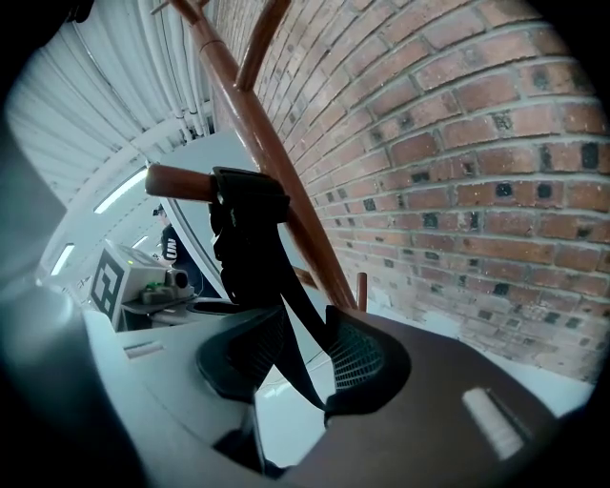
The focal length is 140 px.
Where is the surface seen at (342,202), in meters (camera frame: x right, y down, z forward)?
(0.141, -0.147, 0.530)

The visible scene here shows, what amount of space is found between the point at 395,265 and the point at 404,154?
0.37 meters

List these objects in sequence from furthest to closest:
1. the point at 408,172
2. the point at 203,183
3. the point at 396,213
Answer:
1. the point at 396,213
2. the point at 408,172
3. the point at 203,183

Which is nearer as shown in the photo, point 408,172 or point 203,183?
point 203,183

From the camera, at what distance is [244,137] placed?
0.328ft

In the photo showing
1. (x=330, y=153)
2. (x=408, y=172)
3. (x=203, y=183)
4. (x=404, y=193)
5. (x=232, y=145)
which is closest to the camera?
(x=203, y=183)

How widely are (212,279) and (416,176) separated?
2.805 feet

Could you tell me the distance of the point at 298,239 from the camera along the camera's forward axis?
12.5 centimetres

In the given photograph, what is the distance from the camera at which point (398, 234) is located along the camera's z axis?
394 millimetres

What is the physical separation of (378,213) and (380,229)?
0.185 feet

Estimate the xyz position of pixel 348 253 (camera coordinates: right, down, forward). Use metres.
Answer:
(0.212, 0.061, 0.695)

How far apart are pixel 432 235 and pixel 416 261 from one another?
0.11m

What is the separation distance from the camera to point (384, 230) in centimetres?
43.3

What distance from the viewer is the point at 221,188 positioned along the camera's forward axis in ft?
0.29

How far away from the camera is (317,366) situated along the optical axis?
74.6 centimetres

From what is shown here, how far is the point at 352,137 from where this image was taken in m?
0.34

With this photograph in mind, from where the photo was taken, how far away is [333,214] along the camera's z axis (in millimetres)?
626

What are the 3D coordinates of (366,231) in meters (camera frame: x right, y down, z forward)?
(0.225, -0.036, 0.509)

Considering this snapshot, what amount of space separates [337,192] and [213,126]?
2.60 meters

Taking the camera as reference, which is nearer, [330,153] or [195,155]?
[330,153]

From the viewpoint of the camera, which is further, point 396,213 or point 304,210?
point 396,213

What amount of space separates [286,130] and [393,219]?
1.830ft

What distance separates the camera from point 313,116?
385 mm
